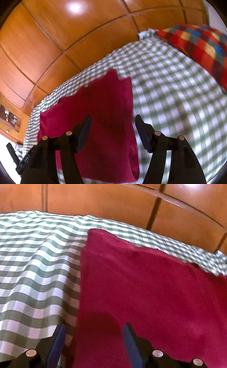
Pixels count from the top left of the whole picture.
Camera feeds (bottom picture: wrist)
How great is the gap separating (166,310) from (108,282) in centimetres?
8.6

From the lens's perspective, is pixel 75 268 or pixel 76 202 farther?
pixel 76 202

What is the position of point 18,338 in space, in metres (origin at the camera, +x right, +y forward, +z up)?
(-0.106, 0.123, -0.070)

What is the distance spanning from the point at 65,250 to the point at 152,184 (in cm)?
37.1

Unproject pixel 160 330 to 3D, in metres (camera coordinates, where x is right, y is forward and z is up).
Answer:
(0.058, 0.153, -0.061)

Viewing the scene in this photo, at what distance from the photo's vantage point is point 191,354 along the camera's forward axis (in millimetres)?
136

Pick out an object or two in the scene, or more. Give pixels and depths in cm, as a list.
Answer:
- dark red garment (158, 303): 18.1 cm

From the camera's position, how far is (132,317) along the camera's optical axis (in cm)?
15.5

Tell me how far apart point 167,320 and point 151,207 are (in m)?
0.420

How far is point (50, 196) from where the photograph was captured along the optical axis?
403 millimetres

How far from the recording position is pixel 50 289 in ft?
0.613

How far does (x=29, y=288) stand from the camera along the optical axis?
0.174 meters

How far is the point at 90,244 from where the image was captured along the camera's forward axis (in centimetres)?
23.1

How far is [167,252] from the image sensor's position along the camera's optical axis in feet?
1.218

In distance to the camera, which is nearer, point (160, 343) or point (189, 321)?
point (160, 343)

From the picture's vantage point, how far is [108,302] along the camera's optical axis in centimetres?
16.2

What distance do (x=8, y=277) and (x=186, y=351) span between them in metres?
0.289

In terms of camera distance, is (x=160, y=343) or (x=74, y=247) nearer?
(x=160, y=343)
